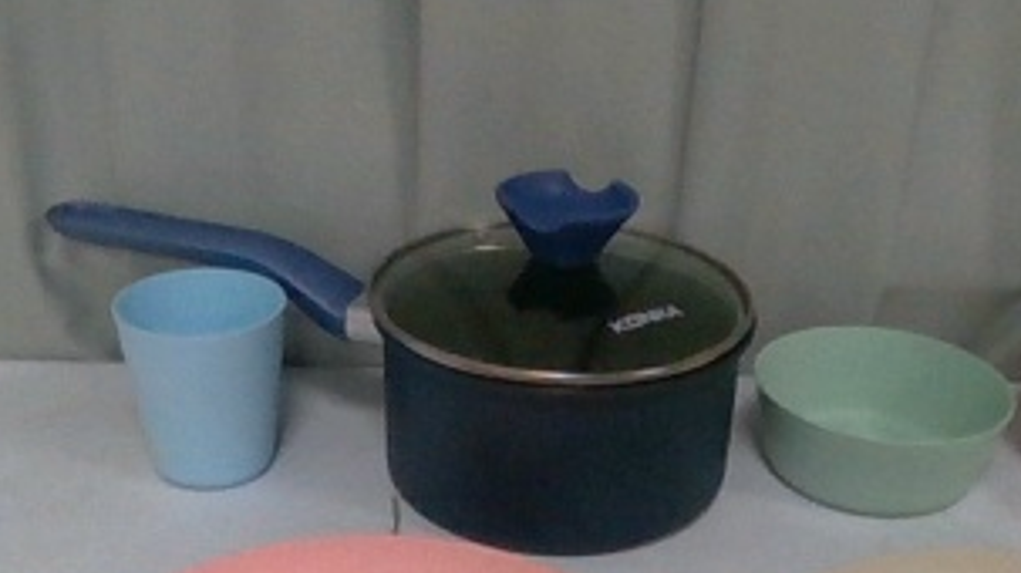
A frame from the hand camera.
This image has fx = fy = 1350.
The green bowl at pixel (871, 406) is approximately 0.114 meters in width.
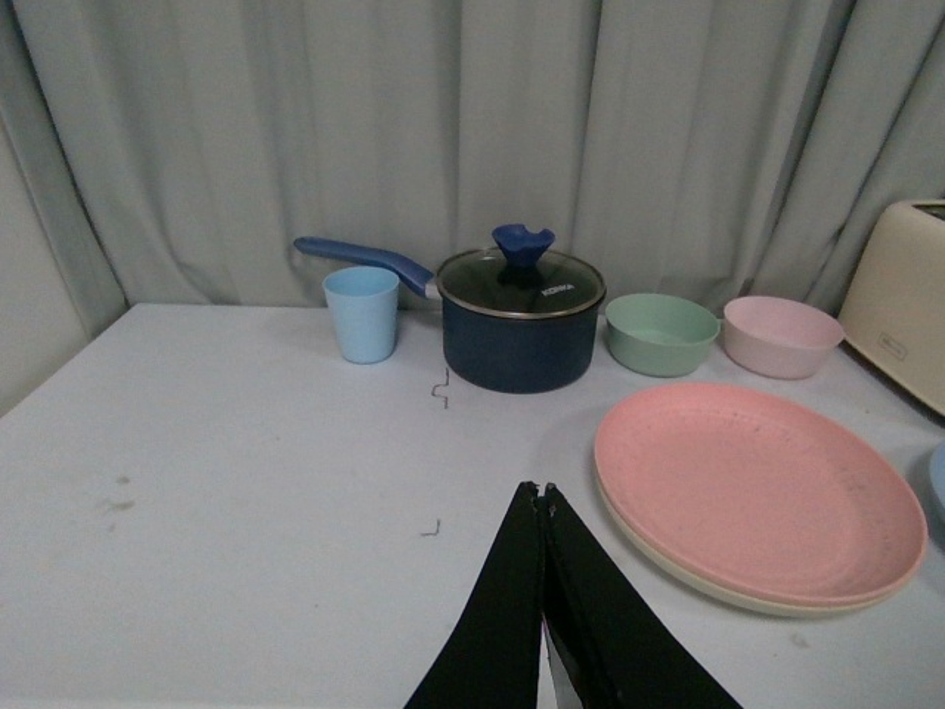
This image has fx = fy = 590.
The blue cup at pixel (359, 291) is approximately 0.065 meters in width.
